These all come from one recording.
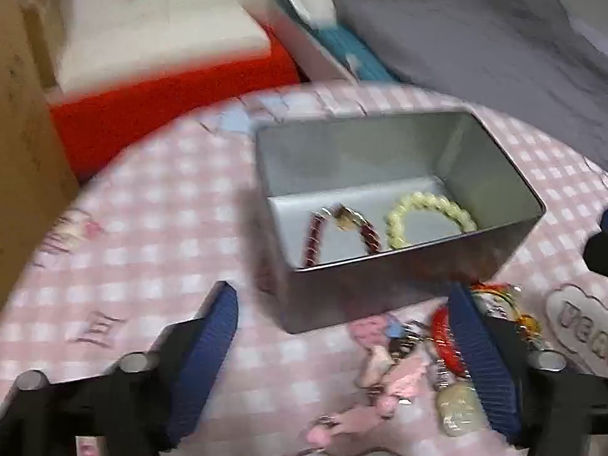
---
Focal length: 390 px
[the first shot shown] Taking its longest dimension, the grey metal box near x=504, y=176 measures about 16.6 centimetres.
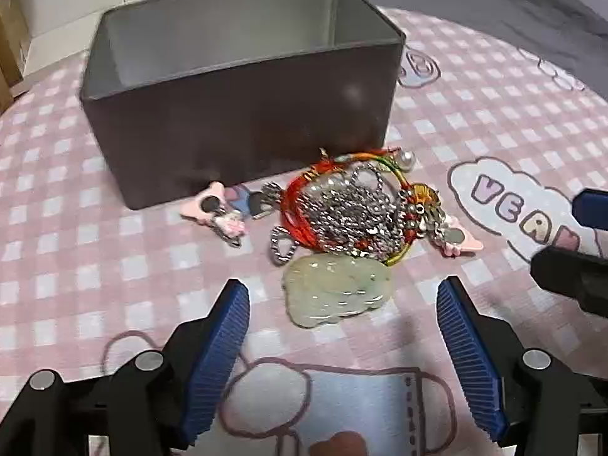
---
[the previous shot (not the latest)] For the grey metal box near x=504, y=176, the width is 11.5 centimetres.
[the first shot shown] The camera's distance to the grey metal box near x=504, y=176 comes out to 22.1 centimetres.
